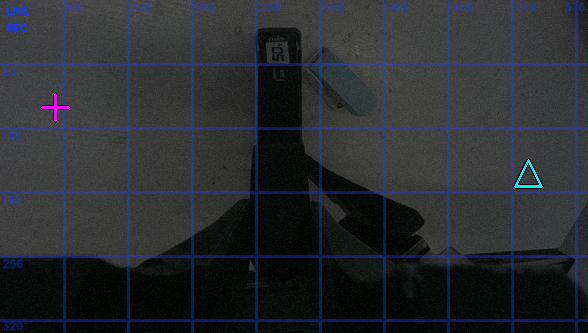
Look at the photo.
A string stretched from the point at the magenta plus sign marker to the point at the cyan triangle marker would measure 610 mm.
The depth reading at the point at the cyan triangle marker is 475 mm.
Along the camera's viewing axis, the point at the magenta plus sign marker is 212 mm out.
